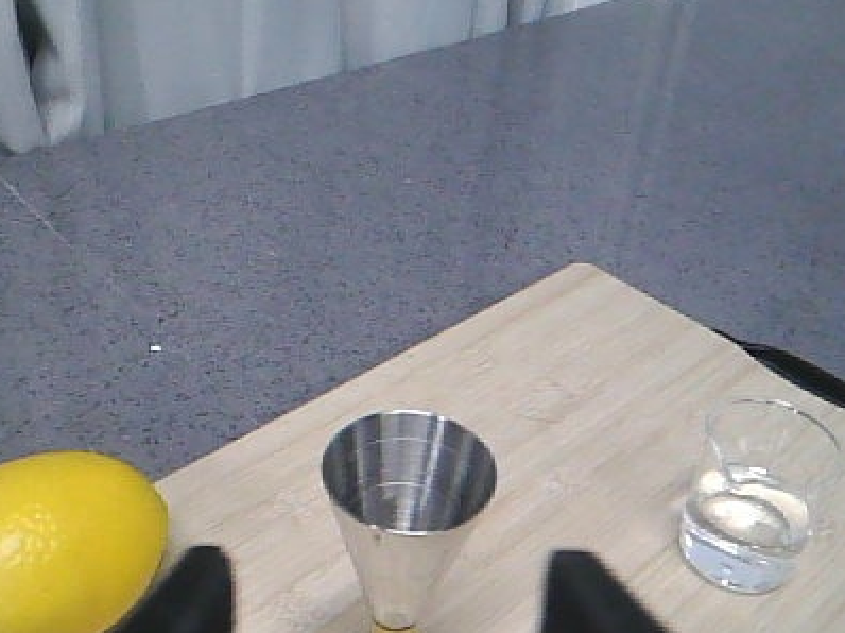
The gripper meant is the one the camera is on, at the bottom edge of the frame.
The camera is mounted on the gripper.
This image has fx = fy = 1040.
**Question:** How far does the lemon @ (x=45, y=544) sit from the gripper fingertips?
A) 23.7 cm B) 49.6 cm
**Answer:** A

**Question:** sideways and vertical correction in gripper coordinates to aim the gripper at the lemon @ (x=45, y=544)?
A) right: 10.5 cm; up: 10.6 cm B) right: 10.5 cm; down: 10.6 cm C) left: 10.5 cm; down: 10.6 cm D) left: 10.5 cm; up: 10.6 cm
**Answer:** C

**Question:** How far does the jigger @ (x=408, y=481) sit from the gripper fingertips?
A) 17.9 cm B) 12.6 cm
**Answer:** A

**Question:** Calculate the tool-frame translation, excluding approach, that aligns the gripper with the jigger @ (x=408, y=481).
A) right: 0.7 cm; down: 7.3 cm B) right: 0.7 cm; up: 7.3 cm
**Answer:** A

